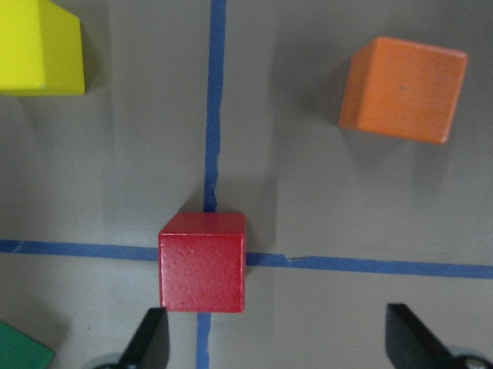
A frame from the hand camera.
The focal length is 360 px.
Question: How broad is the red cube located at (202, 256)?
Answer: 49 mm

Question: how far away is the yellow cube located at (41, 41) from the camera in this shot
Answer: 185 mm

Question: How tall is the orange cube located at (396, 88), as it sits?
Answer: 49 mm

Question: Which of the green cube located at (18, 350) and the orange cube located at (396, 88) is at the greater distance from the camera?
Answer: The green cube

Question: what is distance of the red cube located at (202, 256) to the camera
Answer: 204 mm

